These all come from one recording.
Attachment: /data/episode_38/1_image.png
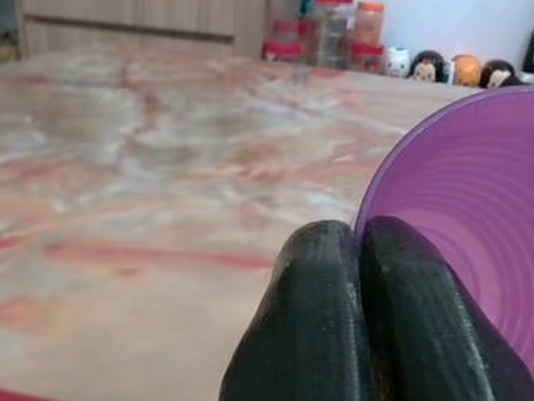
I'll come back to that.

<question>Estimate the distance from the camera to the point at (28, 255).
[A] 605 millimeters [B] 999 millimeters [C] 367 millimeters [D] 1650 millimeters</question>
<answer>C</answer>
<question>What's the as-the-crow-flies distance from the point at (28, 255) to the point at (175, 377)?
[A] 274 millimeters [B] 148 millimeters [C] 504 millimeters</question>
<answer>B</answer>
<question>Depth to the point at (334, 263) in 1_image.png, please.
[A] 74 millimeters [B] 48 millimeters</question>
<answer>A</answer>
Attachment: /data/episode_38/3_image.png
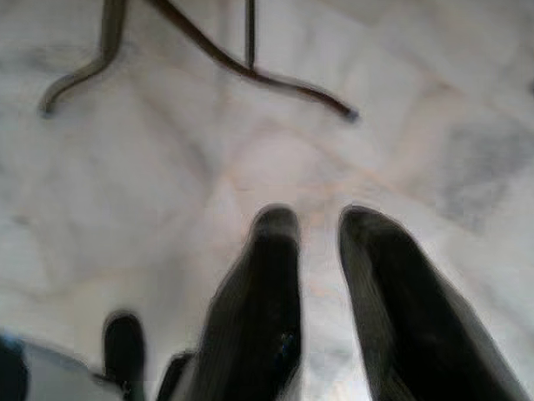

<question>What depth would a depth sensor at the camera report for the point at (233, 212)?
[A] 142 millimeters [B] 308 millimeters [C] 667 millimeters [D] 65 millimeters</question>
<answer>C</answer>
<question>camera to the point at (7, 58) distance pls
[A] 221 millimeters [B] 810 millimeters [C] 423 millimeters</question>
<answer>B</answer>
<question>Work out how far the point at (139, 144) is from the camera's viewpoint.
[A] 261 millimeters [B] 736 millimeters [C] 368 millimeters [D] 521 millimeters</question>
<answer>B</answer>
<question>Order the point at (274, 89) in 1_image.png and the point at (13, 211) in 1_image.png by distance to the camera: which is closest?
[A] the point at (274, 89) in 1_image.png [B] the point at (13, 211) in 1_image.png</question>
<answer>B</answer>
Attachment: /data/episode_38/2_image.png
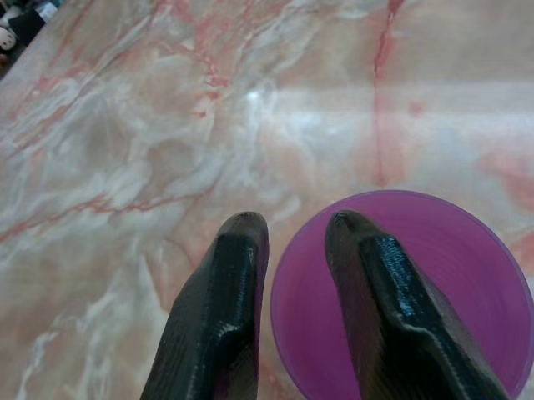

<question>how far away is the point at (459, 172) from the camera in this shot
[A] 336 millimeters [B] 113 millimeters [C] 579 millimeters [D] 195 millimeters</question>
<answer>D</answer>
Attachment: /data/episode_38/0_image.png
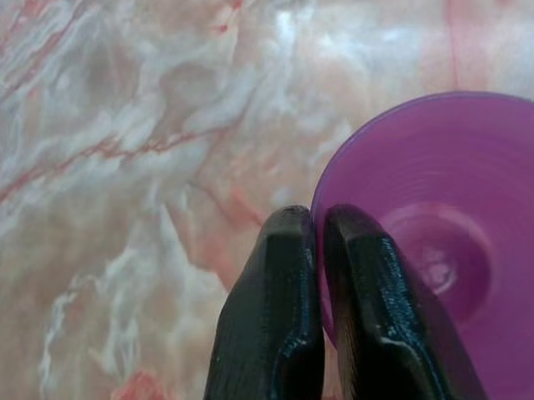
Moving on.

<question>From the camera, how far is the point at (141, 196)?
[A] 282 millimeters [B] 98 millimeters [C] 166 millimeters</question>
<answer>A</answer>
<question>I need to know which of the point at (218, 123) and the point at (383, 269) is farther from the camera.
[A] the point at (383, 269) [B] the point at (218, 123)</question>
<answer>B</answer>
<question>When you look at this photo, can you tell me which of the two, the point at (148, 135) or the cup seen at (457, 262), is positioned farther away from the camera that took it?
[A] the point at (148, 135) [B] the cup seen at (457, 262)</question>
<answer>A</answer>
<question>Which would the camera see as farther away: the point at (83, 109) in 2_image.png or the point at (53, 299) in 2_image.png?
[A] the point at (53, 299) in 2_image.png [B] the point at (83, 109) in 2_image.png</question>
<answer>B</answer>
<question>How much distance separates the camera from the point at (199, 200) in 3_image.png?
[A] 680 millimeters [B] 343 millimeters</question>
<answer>A</answer>
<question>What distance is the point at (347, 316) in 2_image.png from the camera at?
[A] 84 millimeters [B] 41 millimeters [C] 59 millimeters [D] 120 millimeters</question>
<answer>A</answer>
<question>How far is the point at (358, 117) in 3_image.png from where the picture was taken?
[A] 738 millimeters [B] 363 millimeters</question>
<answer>A</answer>
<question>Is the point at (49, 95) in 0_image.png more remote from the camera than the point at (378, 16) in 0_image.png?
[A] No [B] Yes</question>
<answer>B</answer>
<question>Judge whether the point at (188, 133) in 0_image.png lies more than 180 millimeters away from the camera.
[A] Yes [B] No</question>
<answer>A</answer>
